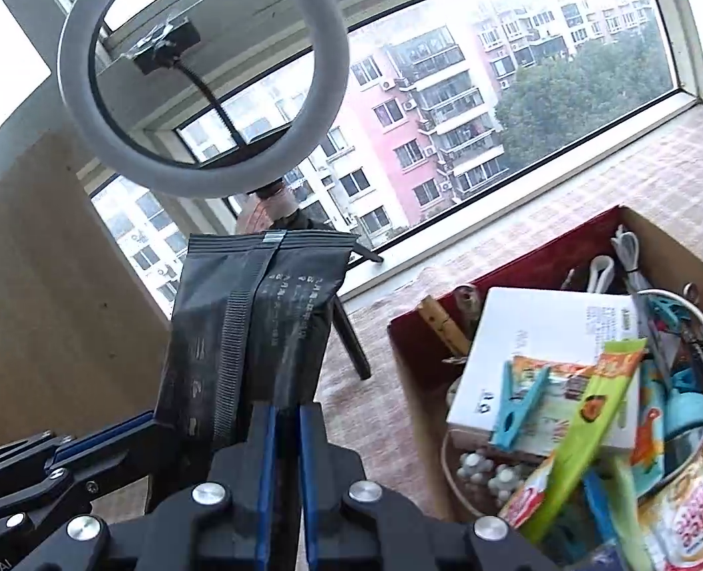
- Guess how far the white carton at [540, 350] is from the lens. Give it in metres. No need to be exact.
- It's roughly 0.25 m from the lens.
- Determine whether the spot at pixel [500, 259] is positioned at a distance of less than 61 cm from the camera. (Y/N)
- Y
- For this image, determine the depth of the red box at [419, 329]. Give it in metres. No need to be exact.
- Looks like 0.34 m.
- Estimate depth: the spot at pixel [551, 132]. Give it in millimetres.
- The camera is 542 mm from the spot at pixel [551, 132].
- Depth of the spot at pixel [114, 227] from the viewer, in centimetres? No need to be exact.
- Roughly 48 cm.
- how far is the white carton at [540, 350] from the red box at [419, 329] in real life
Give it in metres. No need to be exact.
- Just about 0.12 m.
